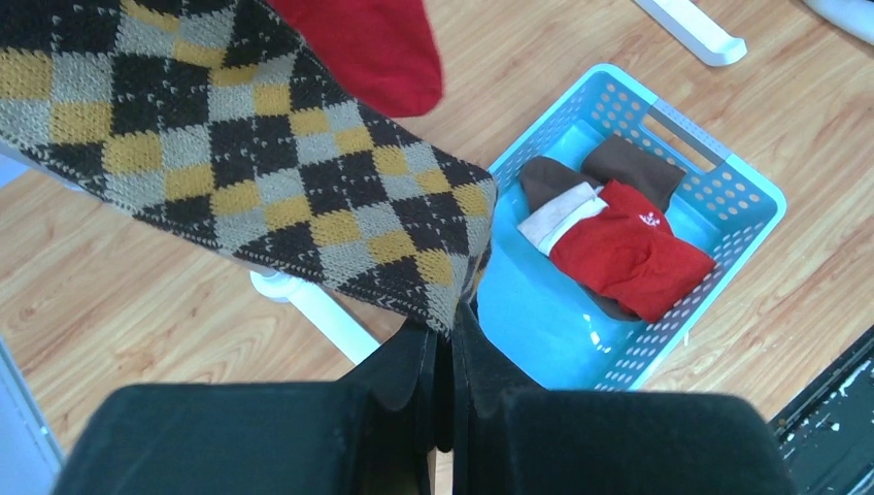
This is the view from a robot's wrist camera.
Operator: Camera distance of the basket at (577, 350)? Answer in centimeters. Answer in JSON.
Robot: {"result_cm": 43.0}
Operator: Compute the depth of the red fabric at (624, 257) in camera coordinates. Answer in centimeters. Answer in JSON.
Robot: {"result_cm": 38.4}
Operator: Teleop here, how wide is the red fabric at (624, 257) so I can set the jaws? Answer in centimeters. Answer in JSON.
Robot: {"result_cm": 10.6}
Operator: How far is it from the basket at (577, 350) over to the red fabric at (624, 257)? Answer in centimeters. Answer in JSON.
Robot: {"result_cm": 10.5}
